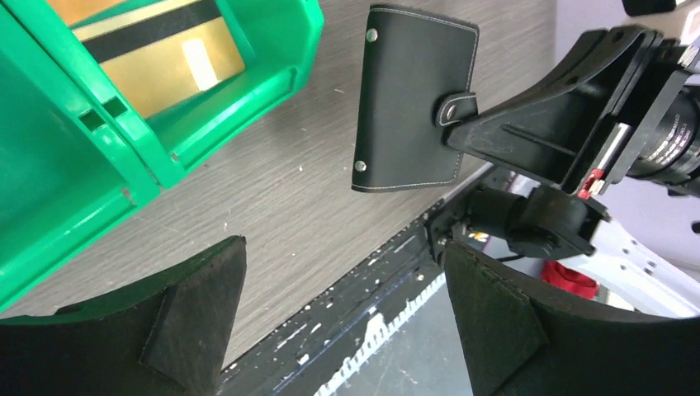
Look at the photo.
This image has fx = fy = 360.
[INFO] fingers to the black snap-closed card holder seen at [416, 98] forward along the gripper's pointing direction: 10.0 centimeters.
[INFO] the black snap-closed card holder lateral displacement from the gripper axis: Right by 4.2 centimeters.
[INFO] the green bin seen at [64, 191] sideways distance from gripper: Left by 15.5 centimeters.
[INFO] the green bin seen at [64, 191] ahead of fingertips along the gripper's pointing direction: 4.7 centimeters.
